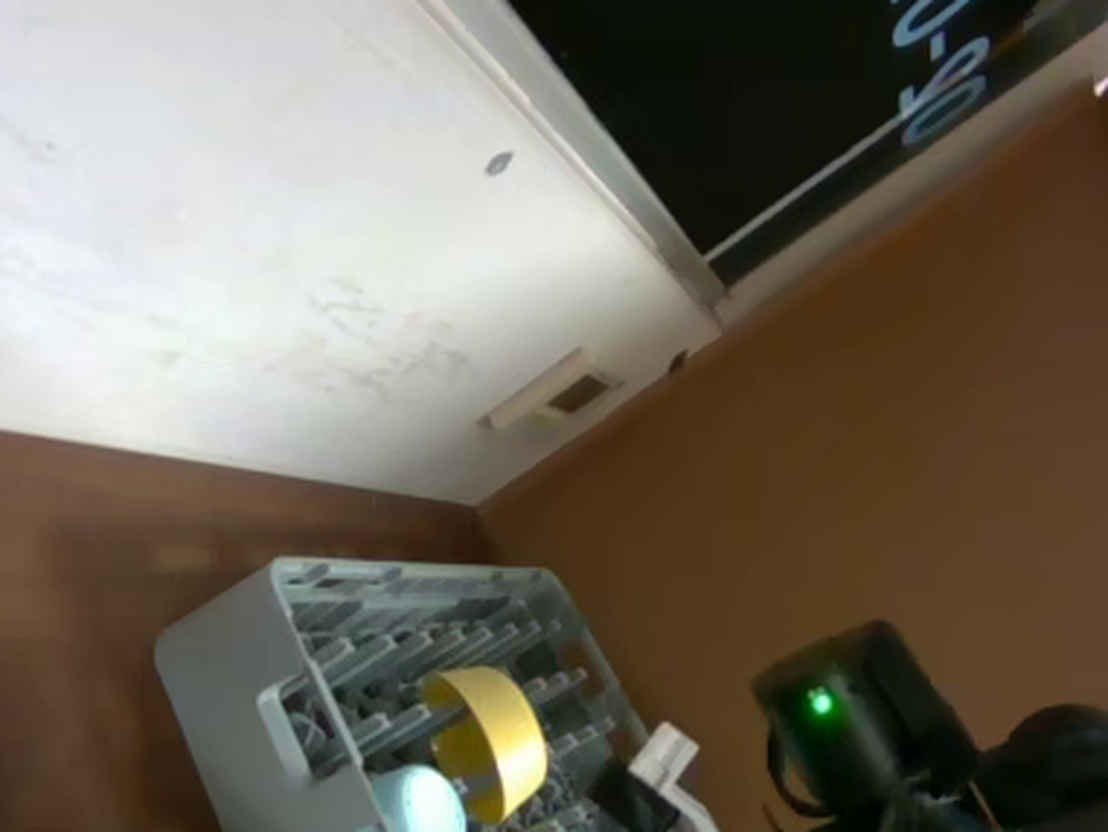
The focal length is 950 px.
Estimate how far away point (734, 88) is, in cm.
74.0
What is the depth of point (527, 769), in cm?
66.6
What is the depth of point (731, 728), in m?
1.003
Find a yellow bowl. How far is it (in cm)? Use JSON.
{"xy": [492, 746], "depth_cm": 65.1}
